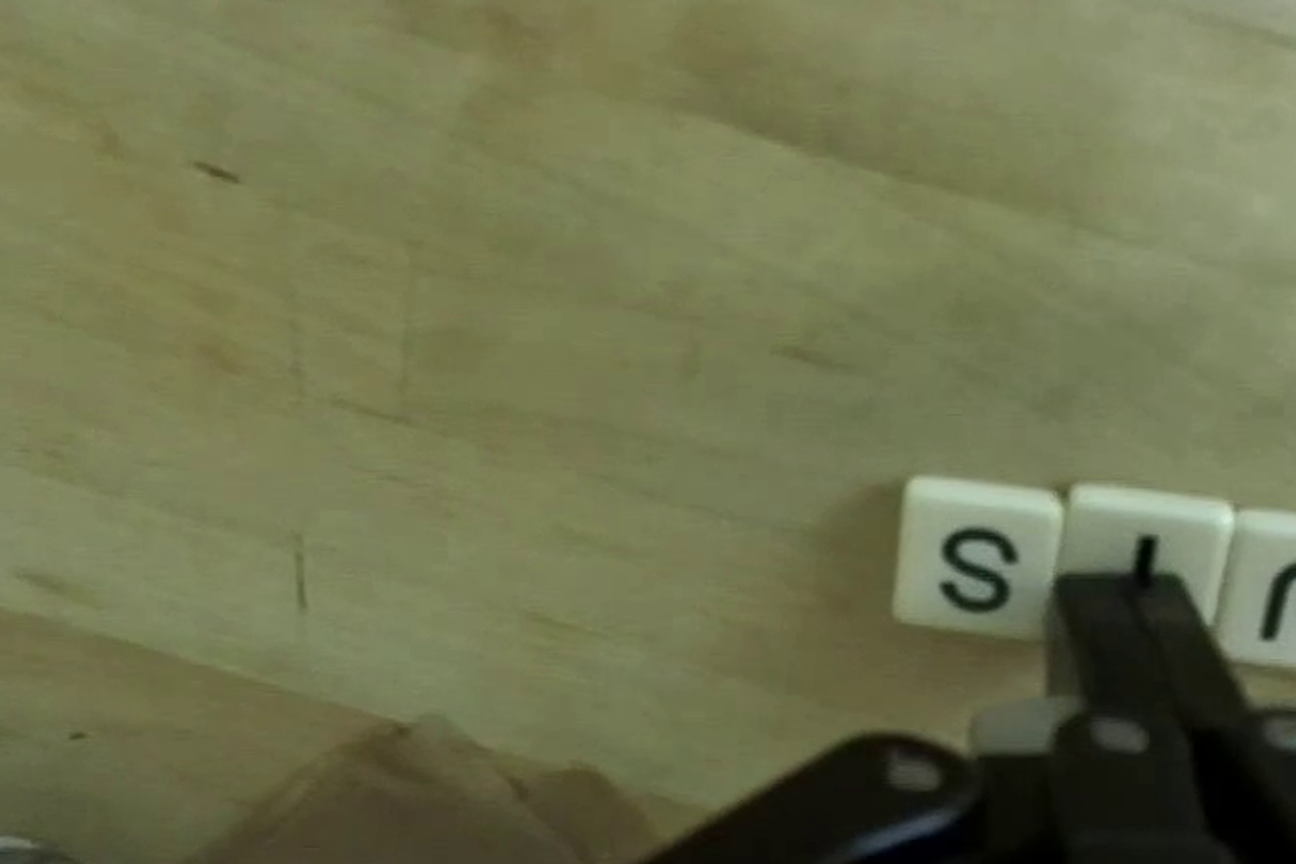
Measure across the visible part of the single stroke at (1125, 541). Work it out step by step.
True size ≈ 1.8 cm
Opposite edges: (1068, 530), (1224, 562)
Apparent size = sqrt((1224 - 1068)^2 + (562 - 530)^2) = 159 px
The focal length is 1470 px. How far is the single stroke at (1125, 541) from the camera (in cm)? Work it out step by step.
Distance = focal length * true size / apparent size = 1470 * 1.8 / 159 = 16.6 cm
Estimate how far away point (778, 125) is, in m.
0.155
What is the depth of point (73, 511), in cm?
19.4
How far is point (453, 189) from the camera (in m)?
0.163
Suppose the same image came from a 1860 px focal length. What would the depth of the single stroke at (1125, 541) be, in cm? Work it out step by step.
Distance = focal length * true size / apparent size = 1860 * 1.8 / 159 = 21.1 cm
